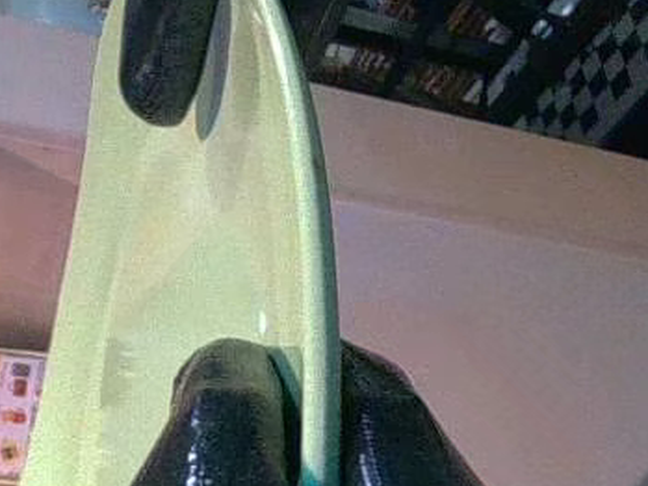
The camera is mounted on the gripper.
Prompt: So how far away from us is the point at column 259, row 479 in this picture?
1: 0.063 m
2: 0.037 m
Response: 1

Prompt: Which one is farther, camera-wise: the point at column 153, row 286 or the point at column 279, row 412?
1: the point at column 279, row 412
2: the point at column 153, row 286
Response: 2

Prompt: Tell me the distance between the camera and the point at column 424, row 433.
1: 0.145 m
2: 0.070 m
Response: 2

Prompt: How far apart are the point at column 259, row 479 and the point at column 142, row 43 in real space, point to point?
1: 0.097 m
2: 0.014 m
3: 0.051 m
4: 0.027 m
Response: 1

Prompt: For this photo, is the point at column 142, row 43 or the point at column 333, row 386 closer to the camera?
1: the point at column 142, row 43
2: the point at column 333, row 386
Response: 2

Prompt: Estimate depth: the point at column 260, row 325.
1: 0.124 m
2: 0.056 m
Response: 1

